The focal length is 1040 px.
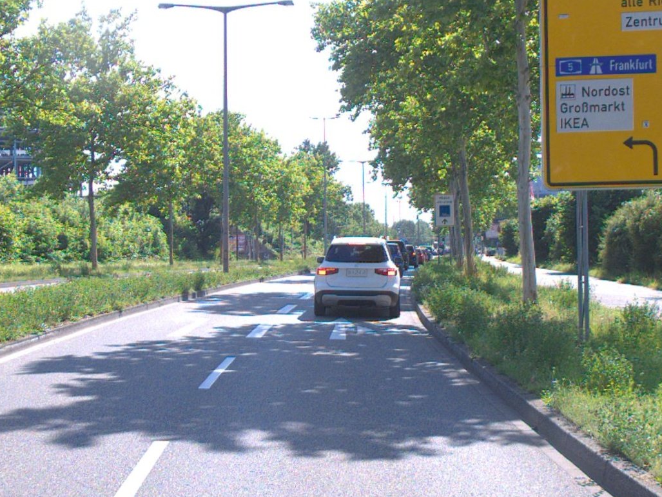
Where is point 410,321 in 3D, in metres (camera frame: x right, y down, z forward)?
(1.60, 1.41, 21.31)

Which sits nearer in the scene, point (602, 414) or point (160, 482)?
point (160, 482)

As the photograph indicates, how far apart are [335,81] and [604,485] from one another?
2730 centimetres

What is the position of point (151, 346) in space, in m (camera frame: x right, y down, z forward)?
(-2.70, 1.40, 15.53)

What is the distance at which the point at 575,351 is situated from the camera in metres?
12.7

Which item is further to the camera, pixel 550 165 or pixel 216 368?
pixel 550 165

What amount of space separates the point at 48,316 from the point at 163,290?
915 centimetres

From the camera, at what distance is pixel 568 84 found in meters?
14.3

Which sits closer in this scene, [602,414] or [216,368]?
[602,414]

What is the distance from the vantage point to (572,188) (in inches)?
563

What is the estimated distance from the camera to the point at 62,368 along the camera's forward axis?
12741mm

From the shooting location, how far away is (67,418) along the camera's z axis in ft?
30.1

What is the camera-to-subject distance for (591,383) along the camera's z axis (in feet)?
32.9

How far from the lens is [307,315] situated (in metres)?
23.1

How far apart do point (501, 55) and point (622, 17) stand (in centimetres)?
621

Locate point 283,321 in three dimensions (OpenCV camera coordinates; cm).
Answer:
(-95, 139, 2091)

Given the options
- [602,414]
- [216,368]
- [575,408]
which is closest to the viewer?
[602,414]

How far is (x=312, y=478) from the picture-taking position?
701 centimetres

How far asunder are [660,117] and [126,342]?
329 inches

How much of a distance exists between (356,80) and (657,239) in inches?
561

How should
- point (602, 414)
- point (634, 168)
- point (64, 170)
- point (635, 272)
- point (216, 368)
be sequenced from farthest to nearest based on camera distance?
point (64, 170) → point (635, 272) → point (634, 168) → point (216, 368) → point (602, 414)

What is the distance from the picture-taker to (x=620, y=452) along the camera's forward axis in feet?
23.8

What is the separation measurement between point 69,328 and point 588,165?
845 cm
